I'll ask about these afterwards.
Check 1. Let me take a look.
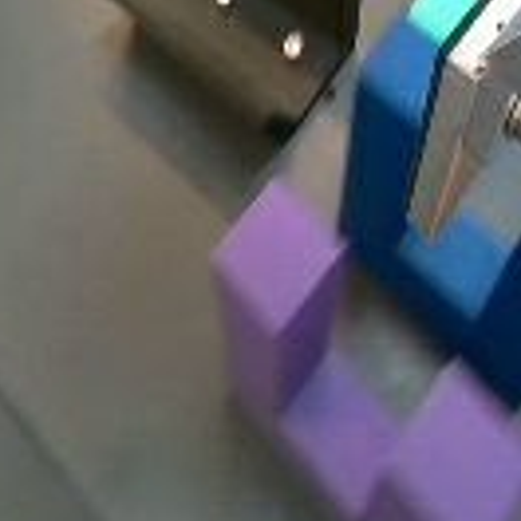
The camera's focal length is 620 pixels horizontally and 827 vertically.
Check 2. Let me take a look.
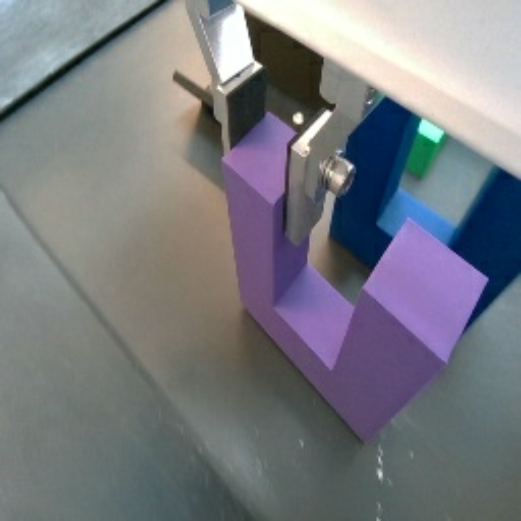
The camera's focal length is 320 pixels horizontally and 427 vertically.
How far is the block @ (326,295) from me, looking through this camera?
18.2 cm.

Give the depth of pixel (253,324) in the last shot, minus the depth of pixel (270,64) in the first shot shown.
-12.5 cm.

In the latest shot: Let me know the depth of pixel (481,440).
17.8 cm.

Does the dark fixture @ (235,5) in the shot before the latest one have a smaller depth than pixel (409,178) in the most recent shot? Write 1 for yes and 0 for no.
0

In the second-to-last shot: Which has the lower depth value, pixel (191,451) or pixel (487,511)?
Pixel (487,511).

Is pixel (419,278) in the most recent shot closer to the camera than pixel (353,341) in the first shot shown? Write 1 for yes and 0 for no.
1

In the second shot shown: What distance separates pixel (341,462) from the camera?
17.7 cm.

